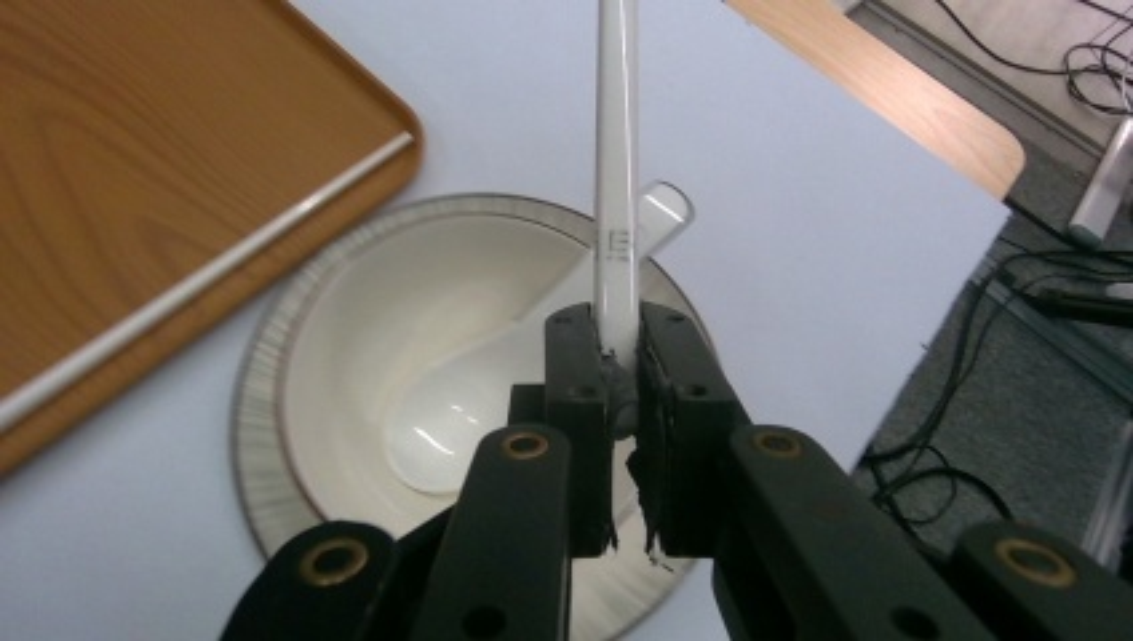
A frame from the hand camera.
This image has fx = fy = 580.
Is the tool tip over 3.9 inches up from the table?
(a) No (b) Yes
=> (b) Yes
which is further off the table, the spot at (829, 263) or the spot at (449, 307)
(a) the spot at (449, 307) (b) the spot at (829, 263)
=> (a) the spot at (449, 307)
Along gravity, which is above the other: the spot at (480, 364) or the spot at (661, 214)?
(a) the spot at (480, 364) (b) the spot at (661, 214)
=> (b) the spot at (661, 214)
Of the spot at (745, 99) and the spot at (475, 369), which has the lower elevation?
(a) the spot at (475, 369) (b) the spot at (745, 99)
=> (b) the spot at (745, 99)
